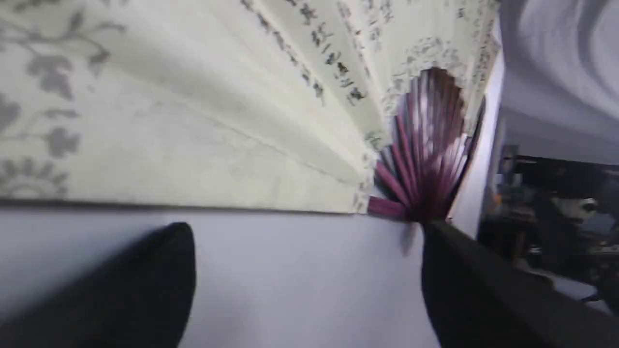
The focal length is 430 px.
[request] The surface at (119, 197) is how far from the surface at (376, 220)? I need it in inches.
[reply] 7.4
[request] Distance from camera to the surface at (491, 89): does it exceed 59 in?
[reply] no
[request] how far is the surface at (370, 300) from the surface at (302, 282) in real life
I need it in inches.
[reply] 4.0
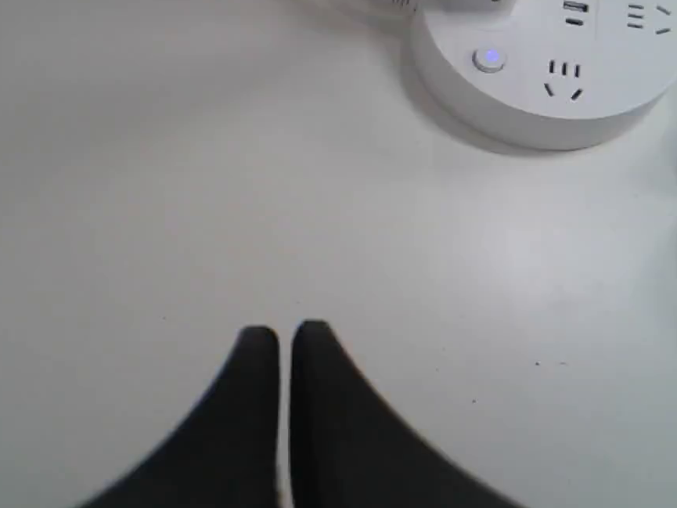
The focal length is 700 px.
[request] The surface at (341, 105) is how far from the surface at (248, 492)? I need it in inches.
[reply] 13.4
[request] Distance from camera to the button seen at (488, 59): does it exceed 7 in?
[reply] yes
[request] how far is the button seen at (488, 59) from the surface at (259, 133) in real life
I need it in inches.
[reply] 4.9
